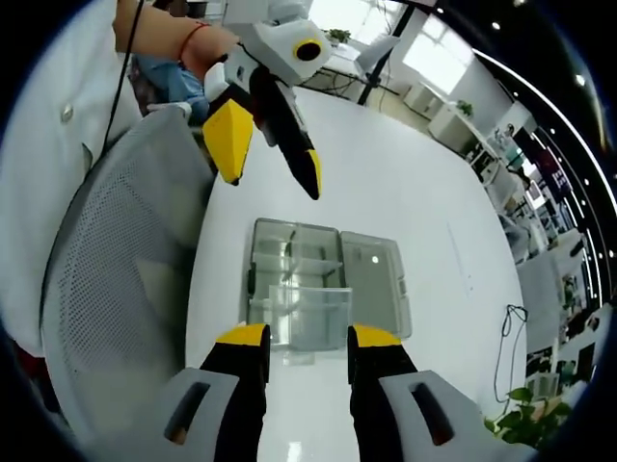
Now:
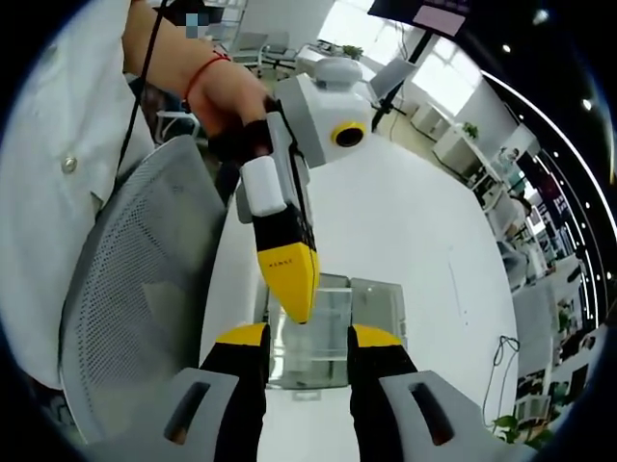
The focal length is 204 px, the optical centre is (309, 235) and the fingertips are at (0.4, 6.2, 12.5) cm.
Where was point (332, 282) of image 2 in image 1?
[320, 238]
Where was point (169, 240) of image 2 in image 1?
[156, 208]
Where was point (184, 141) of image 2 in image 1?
[172, 111]
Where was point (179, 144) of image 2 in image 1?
[167, 113]
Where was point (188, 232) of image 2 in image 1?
[176, 203]
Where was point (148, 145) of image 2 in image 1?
[137, 115]
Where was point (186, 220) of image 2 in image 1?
[173, 188]
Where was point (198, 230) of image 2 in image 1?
[185, 199]
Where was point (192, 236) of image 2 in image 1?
[180, 207]
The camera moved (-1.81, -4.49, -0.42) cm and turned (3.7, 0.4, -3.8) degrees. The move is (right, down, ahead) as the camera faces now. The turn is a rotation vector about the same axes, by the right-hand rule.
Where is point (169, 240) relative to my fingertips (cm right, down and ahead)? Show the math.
Same point in image 1: (156, 208)
Lens distortion: too large to triangulate
Depth by eye ~ 21.7 cm
Right of the camera ~ -17.9 cm
Down from the camera ~ 0.6 cm
Offset = (right, down, depth) - fingertips = (-17.9, 0.6, 21.7) - (0.4, 6.2, 12.5) = (-18.3, -5.6, 9.2) cm
Between the fingers? no
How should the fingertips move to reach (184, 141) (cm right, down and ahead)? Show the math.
Same point in image 1: (172, 111)
Lens distortion: too large to triangulate
Depth by eye ~ 20.2 cm
Right of the camera ~ -15.6 cm
Down from the camera ~ -11.8 cm
Offset = (right, down, depth) - fingertips = (-15.6, -11.8, 20.2) - (0.4, 6.2, 12.5) = (-16.0, -18.0, 7.7) cm
Between the fingers? no
